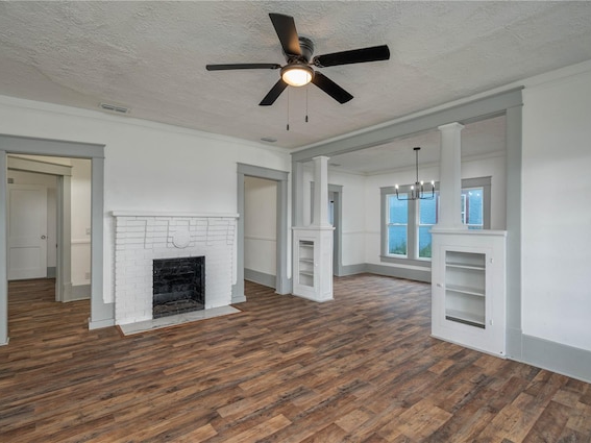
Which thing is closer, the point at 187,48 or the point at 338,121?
the point at 187,48

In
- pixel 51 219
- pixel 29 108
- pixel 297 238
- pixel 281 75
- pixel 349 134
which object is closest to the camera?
pixel 281 75

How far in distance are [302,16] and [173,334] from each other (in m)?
3.75

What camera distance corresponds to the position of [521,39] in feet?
8.23

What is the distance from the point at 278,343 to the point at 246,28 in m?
3.19

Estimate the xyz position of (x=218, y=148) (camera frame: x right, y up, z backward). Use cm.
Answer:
(-132, 125, -526)

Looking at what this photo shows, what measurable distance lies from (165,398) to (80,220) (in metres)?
4.58

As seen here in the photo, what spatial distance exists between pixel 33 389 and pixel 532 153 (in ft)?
16.9

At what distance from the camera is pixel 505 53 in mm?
2718

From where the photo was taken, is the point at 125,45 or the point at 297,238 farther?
the point at 297,238

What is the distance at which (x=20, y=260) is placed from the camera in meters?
7.21

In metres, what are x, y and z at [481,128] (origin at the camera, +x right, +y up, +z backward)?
(2.78, 1.39, -4.63)

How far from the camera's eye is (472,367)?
10.1 ft

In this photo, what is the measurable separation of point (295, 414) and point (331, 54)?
2648 millimetres

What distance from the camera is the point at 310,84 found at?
331 cm

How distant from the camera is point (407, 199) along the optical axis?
25.6 ft

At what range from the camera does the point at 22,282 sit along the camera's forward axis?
6.89m

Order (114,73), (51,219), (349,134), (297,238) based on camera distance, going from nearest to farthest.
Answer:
(114,73)
(349,134)
(297,238)
(51,219)

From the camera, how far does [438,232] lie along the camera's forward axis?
386 cm

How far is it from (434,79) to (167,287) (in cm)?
448

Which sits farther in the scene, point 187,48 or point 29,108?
point 29,108

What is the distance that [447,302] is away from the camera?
3.89m

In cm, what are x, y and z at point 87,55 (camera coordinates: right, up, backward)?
(-186, 148, -273)
